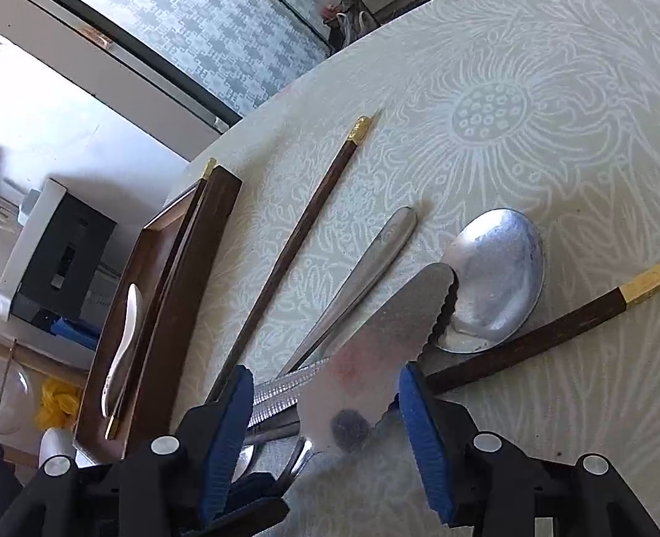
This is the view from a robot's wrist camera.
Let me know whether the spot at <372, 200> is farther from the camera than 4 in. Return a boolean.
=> true
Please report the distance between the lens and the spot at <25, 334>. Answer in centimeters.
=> 97.9 cm
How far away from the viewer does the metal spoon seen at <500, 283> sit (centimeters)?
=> 11.1 cm
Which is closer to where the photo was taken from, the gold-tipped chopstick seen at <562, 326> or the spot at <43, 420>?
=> the gold-tipped chopstick seen at <562, 326>
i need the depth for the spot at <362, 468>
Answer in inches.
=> 5.2 in
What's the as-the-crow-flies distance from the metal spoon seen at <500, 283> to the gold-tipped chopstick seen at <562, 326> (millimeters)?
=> 25 mm
